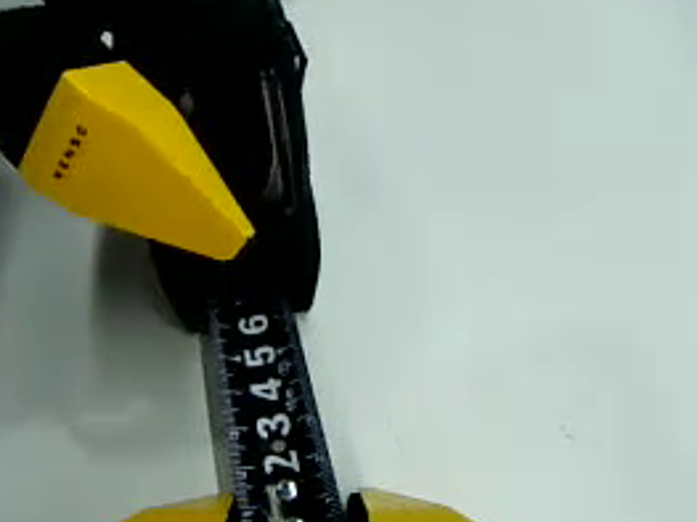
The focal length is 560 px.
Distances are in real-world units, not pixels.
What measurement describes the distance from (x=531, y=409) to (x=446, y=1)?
9.49 inches

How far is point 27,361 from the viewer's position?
148 millimetres

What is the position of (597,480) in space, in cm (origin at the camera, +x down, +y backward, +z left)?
(5.8, -13.2, -6.8)

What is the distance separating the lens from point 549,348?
0.516 feet

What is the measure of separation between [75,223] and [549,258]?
0.165 m

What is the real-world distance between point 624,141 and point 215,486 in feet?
0.676

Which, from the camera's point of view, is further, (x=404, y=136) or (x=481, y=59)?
(x=481, y=59)

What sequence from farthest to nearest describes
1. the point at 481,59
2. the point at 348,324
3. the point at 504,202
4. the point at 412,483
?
the point at 481,59
the point at 504,202
the point at 348,324
the point at 412,483

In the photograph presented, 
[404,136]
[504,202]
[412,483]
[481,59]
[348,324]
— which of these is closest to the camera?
[412,483]

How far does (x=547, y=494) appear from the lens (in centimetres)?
13.0

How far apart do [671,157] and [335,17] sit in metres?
0.183

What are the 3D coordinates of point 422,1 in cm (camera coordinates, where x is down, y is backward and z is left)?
(-14.6, -29.4, -4.5)

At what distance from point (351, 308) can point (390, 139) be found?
0.262 feet

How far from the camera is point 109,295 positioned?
6.51 inches

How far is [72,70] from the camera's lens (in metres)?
0.101

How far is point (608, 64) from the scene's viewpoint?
0.259m

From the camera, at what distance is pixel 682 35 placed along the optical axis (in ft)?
0.958

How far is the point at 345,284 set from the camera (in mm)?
170

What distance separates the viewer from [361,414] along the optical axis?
14.4 cm

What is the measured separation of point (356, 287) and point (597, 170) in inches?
4.43

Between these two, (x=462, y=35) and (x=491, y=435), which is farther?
(x=462, y=35)

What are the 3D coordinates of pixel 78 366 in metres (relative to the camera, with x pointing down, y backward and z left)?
(0.032, -0.149, 0.078)
